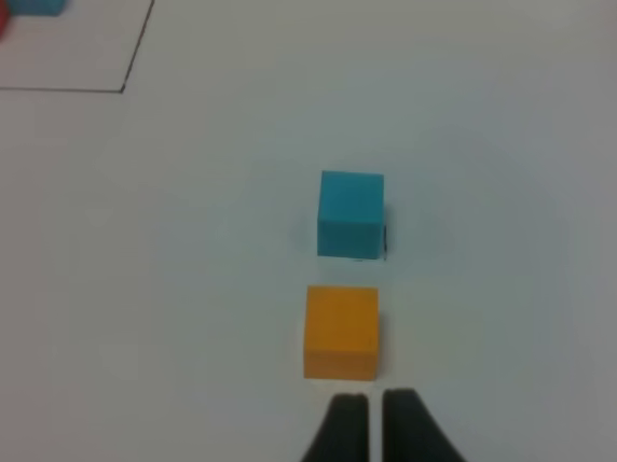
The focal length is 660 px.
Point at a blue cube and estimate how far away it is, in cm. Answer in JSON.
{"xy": [351, 213], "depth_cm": 40.5}
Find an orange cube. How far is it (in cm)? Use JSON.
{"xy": [342, 331], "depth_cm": 35.7}
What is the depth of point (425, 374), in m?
0.385
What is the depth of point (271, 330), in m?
0.398
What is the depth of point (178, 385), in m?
0.375
